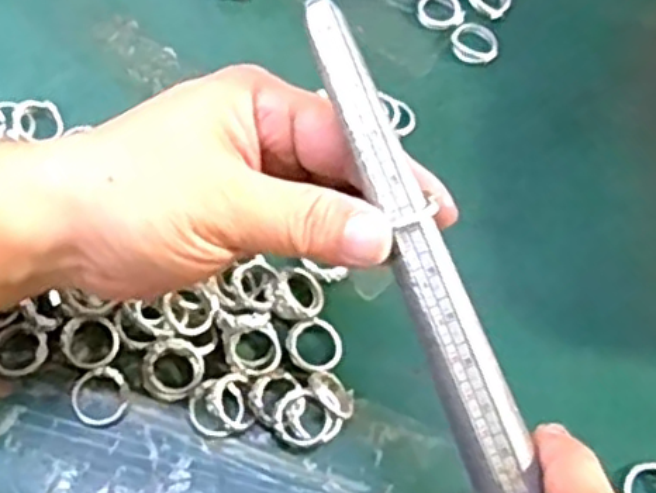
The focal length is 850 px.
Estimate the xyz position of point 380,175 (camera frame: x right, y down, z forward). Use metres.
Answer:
(0.015, -0.021, 0.250)

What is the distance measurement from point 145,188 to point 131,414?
116 millimetres

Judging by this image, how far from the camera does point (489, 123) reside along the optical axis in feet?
1.321

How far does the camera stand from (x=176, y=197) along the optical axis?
0.780 feet

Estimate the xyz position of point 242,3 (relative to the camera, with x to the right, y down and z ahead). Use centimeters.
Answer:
(-4.3, -12.2, 42.4)

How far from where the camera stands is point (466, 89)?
1.348ft

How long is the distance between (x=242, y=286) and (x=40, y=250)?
10.8 cm

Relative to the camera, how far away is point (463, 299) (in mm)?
252

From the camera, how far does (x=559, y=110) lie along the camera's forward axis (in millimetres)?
409

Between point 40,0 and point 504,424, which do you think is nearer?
point 504,424

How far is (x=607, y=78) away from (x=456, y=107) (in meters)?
0.080

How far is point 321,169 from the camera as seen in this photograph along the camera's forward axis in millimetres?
262

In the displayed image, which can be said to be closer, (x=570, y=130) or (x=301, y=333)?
(x=301, y=333)

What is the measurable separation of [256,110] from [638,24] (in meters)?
0.270

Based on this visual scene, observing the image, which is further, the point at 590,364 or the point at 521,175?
the point at 521,175

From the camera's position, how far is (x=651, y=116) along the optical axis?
414mm

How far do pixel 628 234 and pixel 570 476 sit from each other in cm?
16.8

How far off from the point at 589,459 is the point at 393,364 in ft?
0.369

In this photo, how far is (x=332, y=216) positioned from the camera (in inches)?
9.63

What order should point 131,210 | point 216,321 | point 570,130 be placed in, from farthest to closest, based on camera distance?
1. point 570,130
2. point 216,321
3. point 131,210

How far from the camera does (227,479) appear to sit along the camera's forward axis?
314mm

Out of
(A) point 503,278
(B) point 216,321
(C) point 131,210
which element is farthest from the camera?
(A) point 503,278

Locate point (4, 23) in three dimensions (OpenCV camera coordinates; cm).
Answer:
(-15.7, -10.9, 40.5)
